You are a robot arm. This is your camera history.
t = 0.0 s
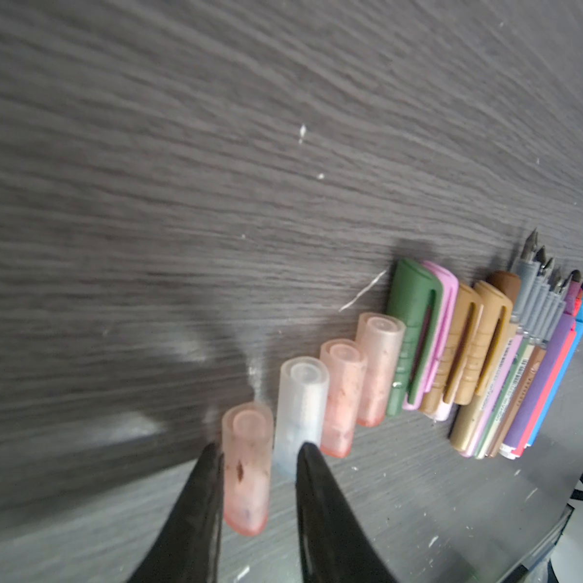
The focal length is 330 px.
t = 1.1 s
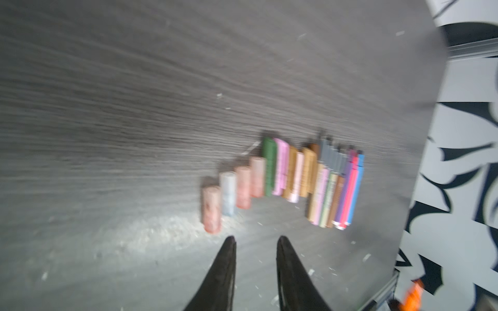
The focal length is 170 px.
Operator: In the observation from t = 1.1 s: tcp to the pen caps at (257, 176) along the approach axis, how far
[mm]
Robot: about 80 millimetres
